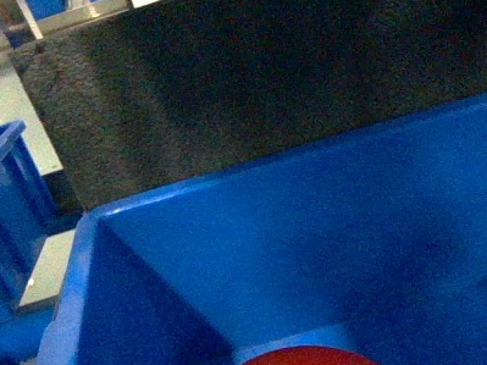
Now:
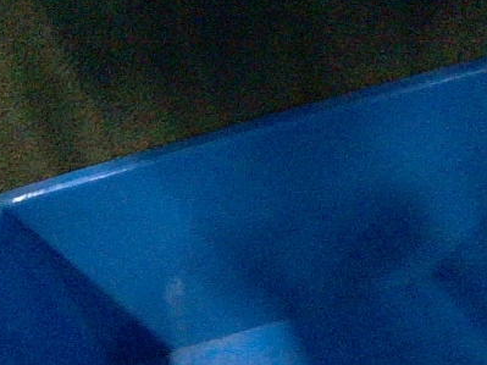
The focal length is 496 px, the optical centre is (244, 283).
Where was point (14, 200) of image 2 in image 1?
[109, 213]
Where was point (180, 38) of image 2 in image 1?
[252, 74]
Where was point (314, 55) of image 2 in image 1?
[370, 85]
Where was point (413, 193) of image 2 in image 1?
[461, 207]
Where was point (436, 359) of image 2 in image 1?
[483, 363]
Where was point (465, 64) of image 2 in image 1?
out of view
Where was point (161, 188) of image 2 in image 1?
[232, 203]
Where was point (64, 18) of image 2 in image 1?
[156, 60]
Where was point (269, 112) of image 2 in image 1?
[328, 136]
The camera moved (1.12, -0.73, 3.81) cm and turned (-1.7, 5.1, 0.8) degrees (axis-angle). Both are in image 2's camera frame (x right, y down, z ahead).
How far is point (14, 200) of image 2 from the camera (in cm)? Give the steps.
In image 1: (109, 213)
Lens distortion: small
With the camera's turn undone = (109, 213) rotated by (1.7, -5.1, -0.8) degrees = (58, 198)
Disparity in x = 58 - 14 = 44 px
Pixels from centre = 58 - 244 = -186 px
Depth = (focal length × move right - pixels from centre × move ahead) / disparity = (496 × 1.12 - (-186) × 3.81) / 44 = (555.52 - (-708.66)) / 44 = 1264.18 / 44 = 28.7 cm
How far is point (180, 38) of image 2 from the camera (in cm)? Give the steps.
In image 1: (252, 74)
Lens distortion: small
With the camera's turn undone = (252, 74) rotated by (1.7, -5.1, -0.8) degrees = (205, 56)
Disparity in x = 205 - 180 = 25 px
Pixels from centre = 205 - 244 = -39 px
Depth = (focal length × move right - pixels from centre × move ahead) / disparity = (496 × 1.12 - (-39) × 3.81) / 25 = (555.52 - (-148.59)) / 25 = 704.11 / 25 = 28.2 cm
